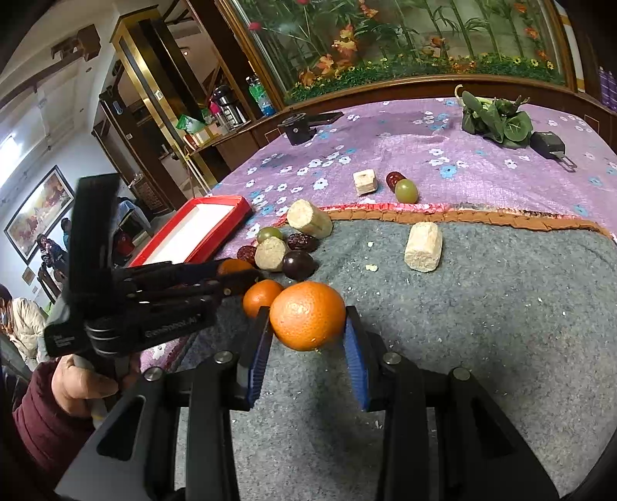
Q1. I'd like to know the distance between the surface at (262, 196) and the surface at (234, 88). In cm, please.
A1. 145.8 cm

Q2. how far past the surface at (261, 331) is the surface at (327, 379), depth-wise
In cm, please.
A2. 3.6 cm

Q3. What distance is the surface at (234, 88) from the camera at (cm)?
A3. 128.4 cm

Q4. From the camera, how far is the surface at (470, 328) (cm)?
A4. 11.3 cm

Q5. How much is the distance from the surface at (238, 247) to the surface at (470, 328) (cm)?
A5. 25.8 cm

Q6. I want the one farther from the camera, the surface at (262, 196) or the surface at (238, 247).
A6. The surface at (262, 196)

